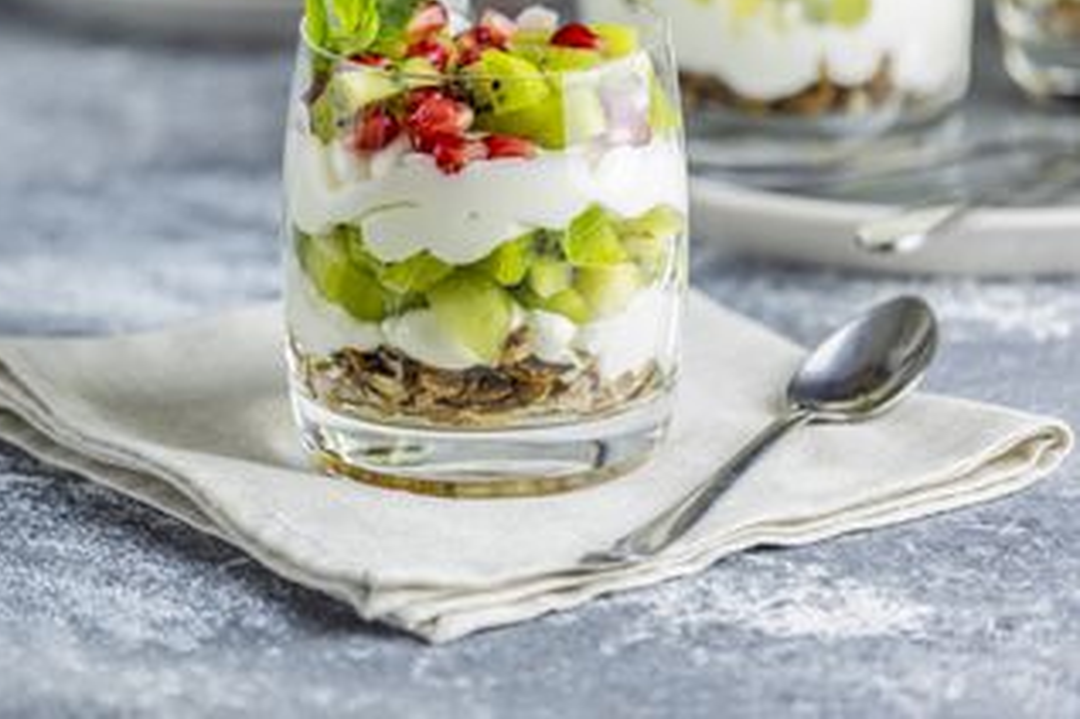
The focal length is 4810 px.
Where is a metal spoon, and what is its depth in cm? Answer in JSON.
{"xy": [812, 396], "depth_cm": 89.2}
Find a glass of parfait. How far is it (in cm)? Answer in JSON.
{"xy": [482, 230], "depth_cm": 84.9}
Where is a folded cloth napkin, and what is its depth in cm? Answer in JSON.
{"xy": [482, 550], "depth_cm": 84.1}
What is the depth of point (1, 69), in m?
1.17
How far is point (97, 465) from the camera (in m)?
0.89
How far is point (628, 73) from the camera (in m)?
0.86
